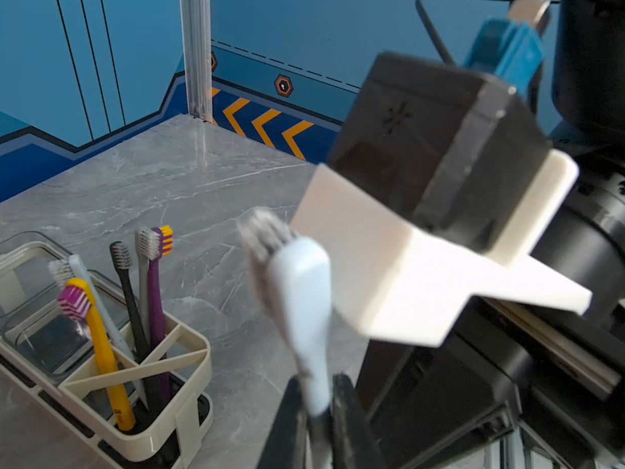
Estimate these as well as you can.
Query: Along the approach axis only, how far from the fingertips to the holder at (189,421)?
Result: 4.2 inches
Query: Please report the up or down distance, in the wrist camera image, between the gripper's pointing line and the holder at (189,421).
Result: down: 7.2 inches
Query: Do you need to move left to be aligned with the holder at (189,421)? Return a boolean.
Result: true
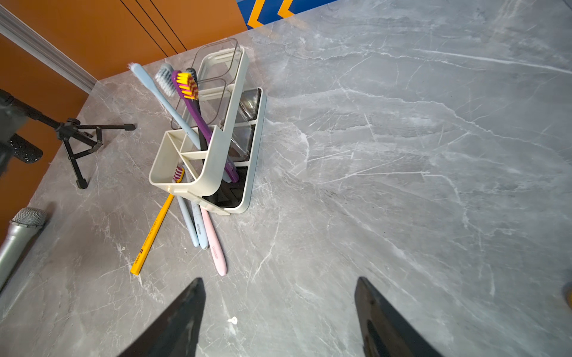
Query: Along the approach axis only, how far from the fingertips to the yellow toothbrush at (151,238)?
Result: 7.7 inches
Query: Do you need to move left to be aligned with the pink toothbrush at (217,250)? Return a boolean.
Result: true
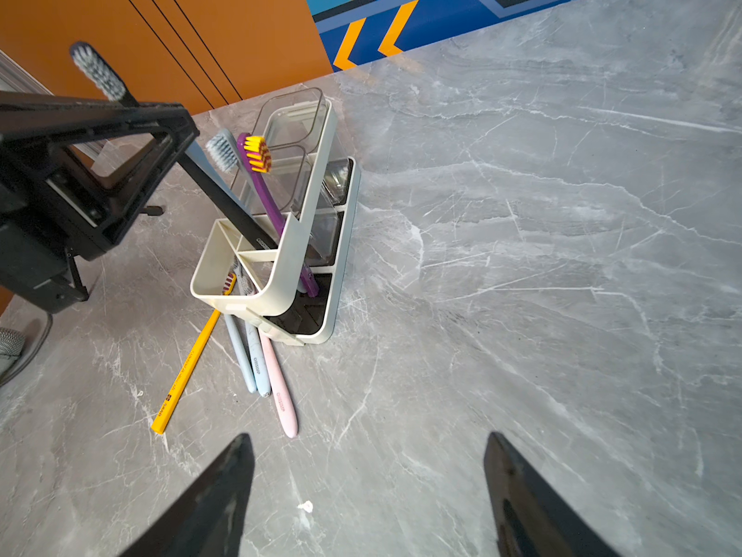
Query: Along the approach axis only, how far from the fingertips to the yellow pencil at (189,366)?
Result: 8.3 inches
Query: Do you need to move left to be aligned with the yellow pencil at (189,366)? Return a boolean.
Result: true
